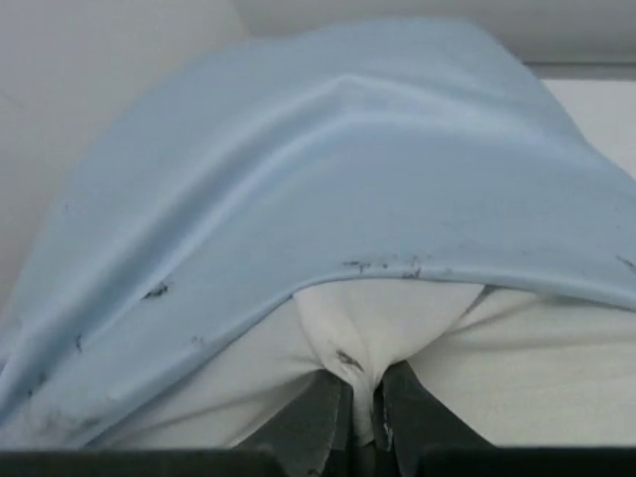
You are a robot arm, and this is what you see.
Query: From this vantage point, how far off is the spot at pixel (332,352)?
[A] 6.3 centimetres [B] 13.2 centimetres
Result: B
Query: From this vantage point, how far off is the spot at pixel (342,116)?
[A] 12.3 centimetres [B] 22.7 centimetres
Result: B
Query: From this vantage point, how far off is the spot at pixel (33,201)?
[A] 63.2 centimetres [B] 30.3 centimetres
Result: A
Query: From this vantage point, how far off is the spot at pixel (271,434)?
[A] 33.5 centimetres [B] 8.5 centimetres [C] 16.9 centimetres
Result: B
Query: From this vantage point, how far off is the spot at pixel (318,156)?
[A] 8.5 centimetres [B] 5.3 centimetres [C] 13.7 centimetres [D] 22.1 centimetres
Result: D
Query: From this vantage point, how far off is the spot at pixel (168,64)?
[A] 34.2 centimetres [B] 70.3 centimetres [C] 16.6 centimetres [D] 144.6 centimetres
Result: B
